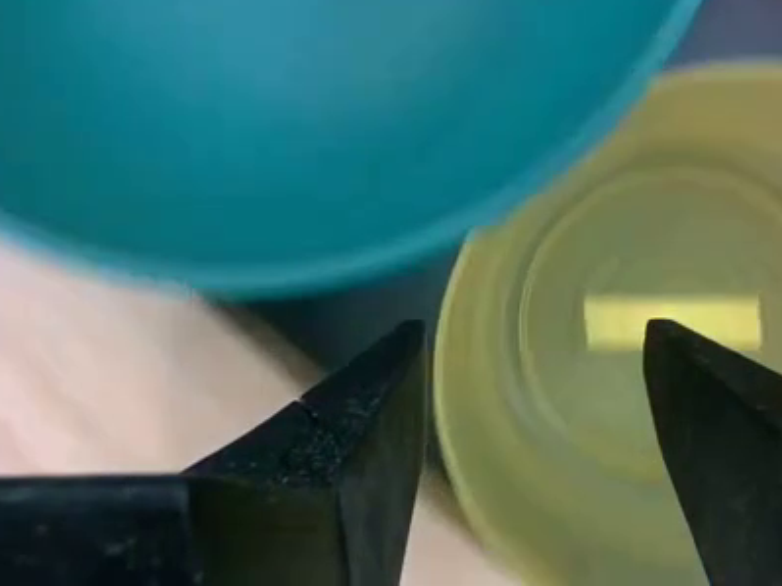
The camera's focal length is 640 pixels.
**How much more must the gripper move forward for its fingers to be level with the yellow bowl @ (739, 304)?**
0.034 meters.

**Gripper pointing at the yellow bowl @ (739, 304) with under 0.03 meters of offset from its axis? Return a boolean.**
False

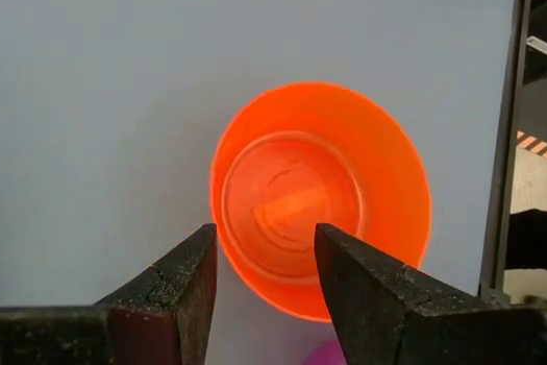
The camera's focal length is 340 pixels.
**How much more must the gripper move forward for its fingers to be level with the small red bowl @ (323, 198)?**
0.083 meters.

